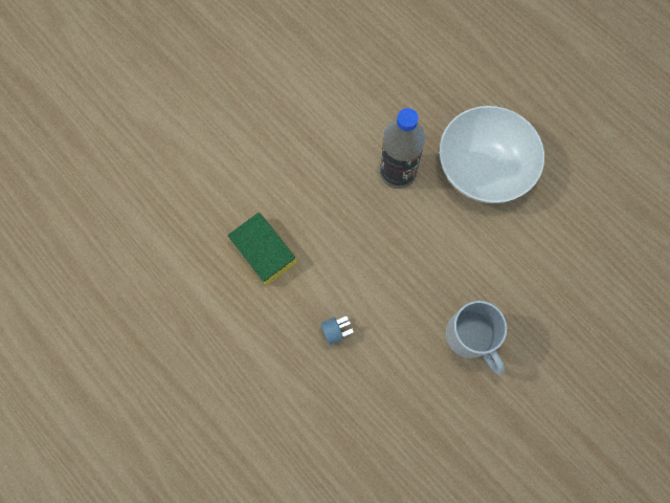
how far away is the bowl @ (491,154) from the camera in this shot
95.5 cm
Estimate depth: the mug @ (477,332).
87.2 cm
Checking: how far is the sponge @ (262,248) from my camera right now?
89.5 cm
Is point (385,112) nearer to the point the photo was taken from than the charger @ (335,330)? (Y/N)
N
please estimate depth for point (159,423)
86.0 cm
